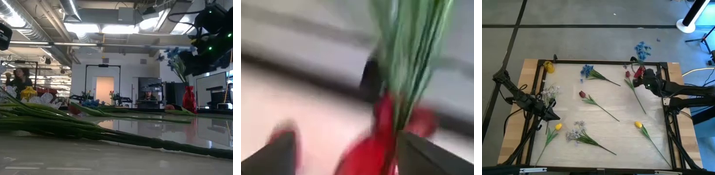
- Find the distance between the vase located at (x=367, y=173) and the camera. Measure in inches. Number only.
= 8.6
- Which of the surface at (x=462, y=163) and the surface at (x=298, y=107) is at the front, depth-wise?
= surface at (x=462, y=163)
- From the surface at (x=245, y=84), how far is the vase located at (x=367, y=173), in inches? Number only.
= 7.1
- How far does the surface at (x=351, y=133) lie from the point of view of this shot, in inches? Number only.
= 11.7
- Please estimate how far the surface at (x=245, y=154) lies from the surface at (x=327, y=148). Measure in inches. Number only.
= 3.1
